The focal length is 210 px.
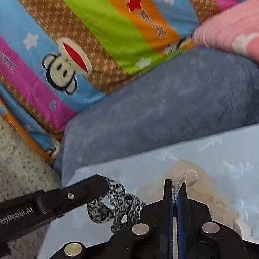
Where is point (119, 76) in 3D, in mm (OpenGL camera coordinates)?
(-44, 216, -875)

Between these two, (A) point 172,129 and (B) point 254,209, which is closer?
(B) point 254,209

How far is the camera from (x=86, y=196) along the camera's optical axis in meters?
0.16

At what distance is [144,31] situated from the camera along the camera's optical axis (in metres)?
0.79

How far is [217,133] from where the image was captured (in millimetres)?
586

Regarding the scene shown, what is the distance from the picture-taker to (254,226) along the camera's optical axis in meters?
0.22

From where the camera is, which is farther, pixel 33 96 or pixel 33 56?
pixel 33 96

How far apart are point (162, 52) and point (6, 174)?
32.38 inches

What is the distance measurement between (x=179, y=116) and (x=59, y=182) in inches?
24.78

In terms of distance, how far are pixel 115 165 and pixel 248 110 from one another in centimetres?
42.3

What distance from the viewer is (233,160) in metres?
0.32

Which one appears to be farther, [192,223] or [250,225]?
[250,225]

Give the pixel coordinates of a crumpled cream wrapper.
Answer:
(208,197)

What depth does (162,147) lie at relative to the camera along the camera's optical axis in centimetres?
57.2

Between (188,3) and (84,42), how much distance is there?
0.45 meters

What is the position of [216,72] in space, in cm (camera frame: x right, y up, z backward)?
(25.8, 17.6, -59.7)

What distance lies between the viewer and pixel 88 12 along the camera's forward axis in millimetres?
701

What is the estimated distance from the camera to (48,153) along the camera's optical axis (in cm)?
97.1
